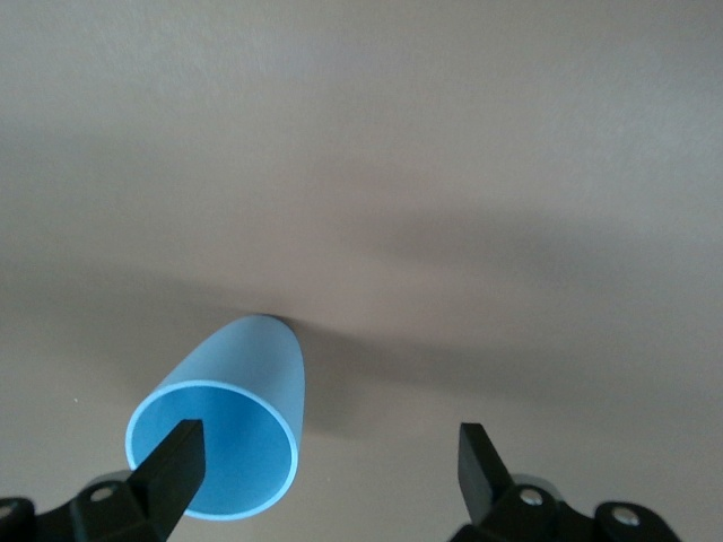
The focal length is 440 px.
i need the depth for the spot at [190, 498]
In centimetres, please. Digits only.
14.0
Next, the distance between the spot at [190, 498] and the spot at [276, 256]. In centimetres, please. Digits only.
16.3
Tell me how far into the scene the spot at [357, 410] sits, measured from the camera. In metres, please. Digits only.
0.316
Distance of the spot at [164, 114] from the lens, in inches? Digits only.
10.0
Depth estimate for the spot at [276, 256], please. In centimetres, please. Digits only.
28.0
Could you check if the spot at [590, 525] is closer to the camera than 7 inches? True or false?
True.
